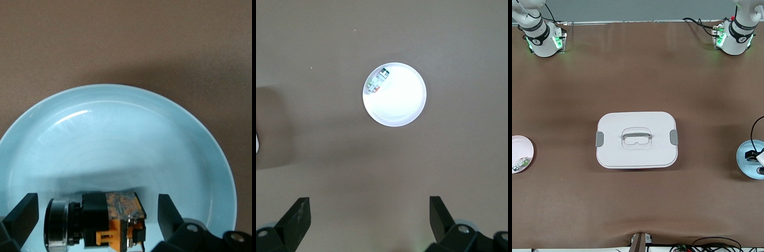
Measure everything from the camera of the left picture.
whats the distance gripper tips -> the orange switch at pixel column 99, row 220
It measures 3.0 cm.

